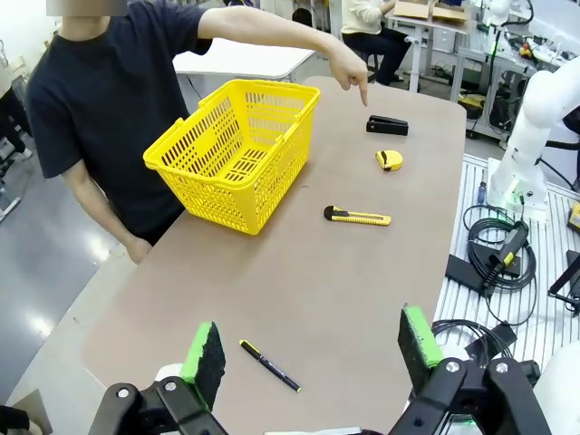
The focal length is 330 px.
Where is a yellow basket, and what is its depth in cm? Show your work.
Location: (234, 149)
Edge pixels: (195, 111), (296, 178)
Apparent size = √((296 - 195)² + (178 - 111)²) = 121 px
Physical size ≈ 28.3 cm
Depth = focal length × physical size / apparent size = 330 × 28.3 / 121 = 77.2 cm
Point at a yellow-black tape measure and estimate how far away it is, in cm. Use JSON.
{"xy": [391, 159], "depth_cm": 78.1}
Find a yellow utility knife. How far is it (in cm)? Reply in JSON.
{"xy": [356, 217], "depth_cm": 68.7}
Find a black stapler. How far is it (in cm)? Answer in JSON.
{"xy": [387, 125], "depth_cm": 86.9}
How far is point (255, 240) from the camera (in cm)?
68.6
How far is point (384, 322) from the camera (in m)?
0.542
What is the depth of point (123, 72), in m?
0.591
